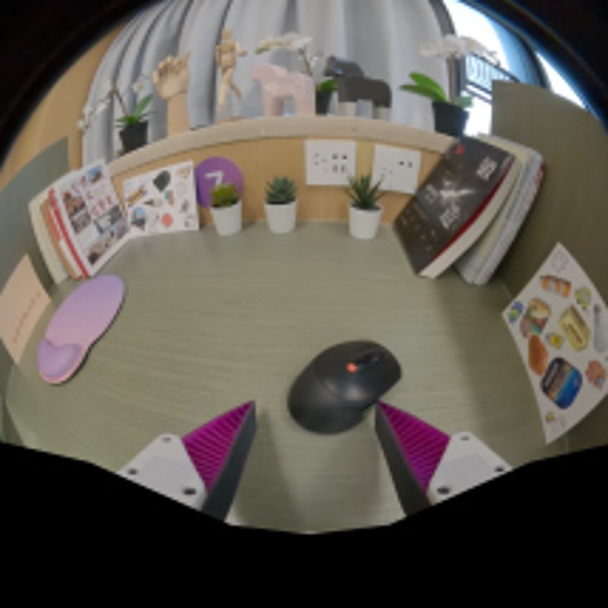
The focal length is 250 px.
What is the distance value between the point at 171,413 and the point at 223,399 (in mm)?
56

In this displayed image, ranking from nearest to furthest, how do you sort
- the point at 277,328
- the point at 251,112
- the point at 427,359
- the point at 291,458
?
the point at 291,458, the point at 427,359, the point at 277,328, the point at 251,112

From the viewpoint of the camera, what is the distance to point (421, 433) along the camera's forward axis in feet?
0.34

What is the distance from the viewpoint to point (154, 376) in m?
0.23

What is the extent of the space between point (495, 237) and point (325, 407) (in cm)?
32.3

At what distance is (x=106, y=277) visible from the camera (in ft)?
1.20

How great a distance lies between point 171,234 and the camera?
18.58 inches

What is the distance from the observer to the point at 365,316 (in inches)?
11.16

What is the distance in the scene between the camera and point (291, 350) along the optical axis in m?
0.25

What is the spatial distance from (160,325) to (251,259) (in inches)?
6.67

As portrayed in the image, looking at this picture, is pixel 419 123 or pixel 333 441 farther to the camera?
pixel 419 123

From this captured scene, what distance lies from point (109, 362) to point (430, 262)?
1.487ft

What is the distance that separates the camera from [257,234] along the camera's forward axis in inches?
17.26

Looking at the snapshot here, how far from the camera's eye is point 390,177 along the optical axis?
390 mm

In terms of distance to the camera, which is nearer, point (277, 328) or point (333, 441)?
point (333, 441)

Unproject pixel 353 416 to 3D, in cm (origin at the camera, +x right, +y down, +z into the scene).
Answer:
(3.8, 8.7, 17.7)

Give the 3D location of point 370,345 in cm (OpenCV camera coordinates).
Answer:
(6.0, 3.7, 21.8)

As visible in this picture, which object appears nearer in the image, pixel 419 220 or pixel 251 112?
pixel 419 220

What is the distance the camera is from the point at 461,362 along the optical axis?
0.748 ft

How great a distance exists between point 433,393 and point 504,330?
0.16 m

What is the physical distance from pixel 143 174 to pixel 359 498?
2.117ft

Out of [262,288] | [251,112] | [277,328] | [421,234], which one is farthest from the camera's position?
[251,112]

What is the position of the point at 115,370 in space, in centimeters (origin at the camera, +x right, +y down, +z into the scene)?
(-22.9, 7.9, 22.5)
